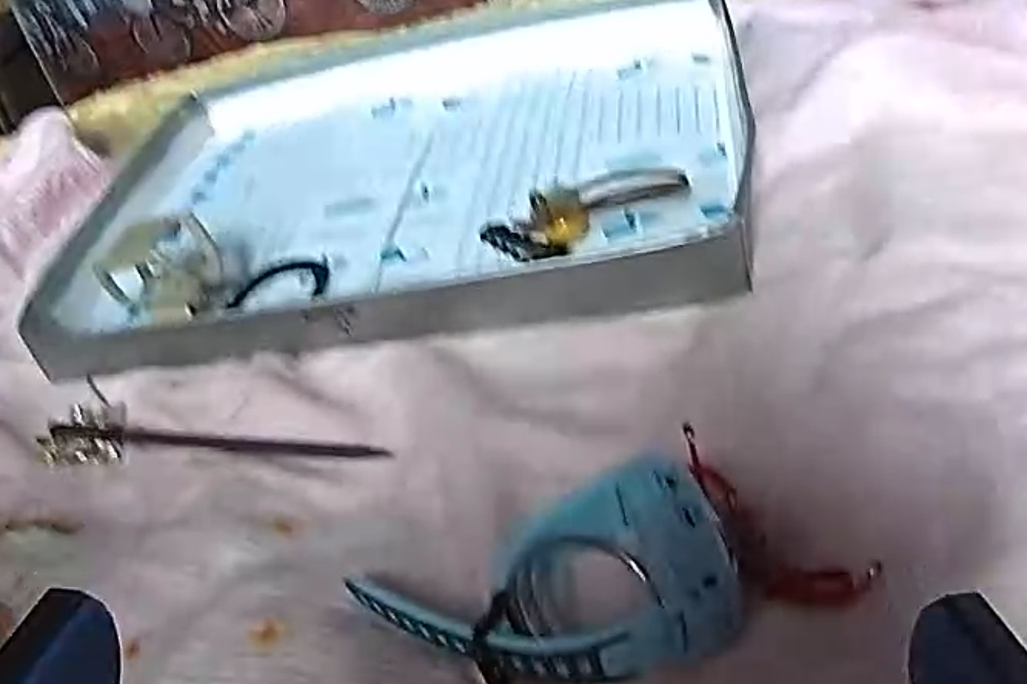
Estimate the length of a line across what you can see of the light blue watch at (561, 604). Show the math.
True size ≈ 8.2 cm
Opposite edges: (447, 654), (737, 528)
Size in the image = √((737 − 447)² + (654 − 528)²) = 316 px
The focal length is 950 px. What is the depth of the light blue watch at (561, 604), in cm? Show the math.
Distance from the camera = focal length × true size / size in the image = 950 × 8.2 / 316 = 24.7 cm
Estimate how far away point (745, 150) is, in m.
0.365
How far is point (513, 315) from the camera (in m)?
0.364
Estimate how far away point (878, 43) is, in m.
0.400
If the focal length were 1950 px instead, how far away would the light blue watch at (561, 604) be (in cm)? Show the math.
Distance from the camera = focal length × true size / size in the image = 1950 × 8.2 / 316 = 50.6 cm
